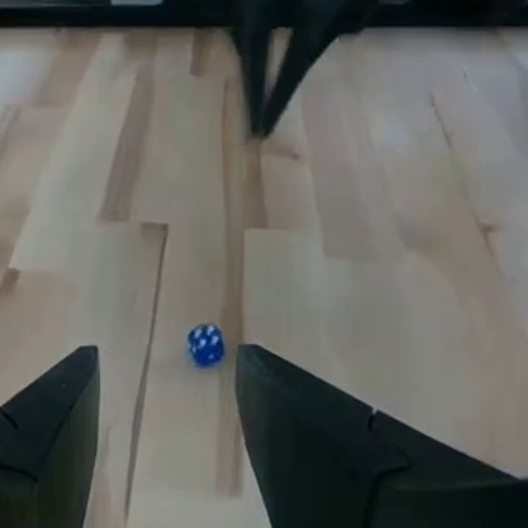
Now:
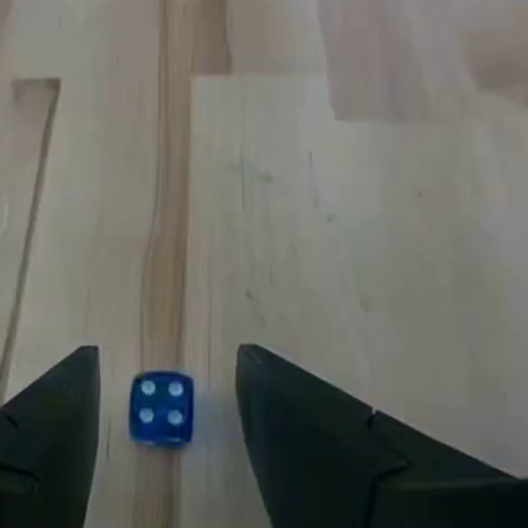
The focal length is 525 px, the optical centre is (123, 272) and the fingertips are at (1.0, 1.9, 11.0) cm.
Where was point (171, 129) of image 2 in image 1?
[233, 258]
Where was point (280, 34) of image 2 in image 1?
[294, 209]
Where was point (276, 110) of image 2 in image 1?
[292, 251]
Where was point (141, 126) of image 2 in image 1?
[216, 254]
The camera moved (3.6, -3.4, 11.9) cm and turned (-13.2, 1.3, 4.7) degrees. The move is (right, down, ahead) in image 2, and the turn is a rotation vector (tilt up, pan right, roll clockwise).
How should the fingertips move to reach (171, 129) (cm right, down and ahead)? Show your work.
Same point in image 1: (233, 258)
Lens distortion: small
Corrected for the turn = (233, 258) rotated by (13.2, -1.3, -4.7) degrees = (218, 126)
Parallax in x = 218 - 171 = 47 px
Pixels from centre = 218 - 123 = 95 px
Depth = (focal length · move right - pixels from centre · move ahead) / parallax = (525 · 3.6 - 95 · 11.9) / 47 = (1890 - 1130.5) / 47 = 759.5 / 47 = 16.2 cm
Right of the camera = (x - centre x) · depth / focal length = (171 - 123) · 16.2 / 525 = 1.5 cm
Down from the camera = (y - centre y) · depth / focal length = (129 - 272) · 16.2 / 525 = -4.4 cm
Offset = (right, down, depth) - fingertips = (1.5, -4.4, 16.2) - (1.0, 1.9, 11.0) = (0.5, -6.3, 5.2) cm
Would the fingertips close on that exact spot? no
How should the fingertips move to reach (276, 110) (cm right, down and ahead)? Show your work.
Same point in image 1: (292, 251)
Lens distortion: small
Corrected for the turn = (292, 251) rotated by (13.2, -1.3, -4.7) degrees = (278, 113)
Parallax in y = 113 - 110 = 3 px, too small to triangulate
Depth by eye ≈ 16.3 cm
Right of the camera = (x - centre x) · depth / focal length = (276 - 123) · 16.3 / 525 = 4.8 cm
Down from the camera = (y - centre y) · depth / focal length = (110 - 272) · 16.3 / 525 = -5.0 cm
Offset = (right, down, depth) - fingertips = (4.8, -5.0, 16.3) - (1.0, 1.9, 11.0) = (3.8, -6.9, 5.3) cm
Would the fingertips close on that exact spot? no
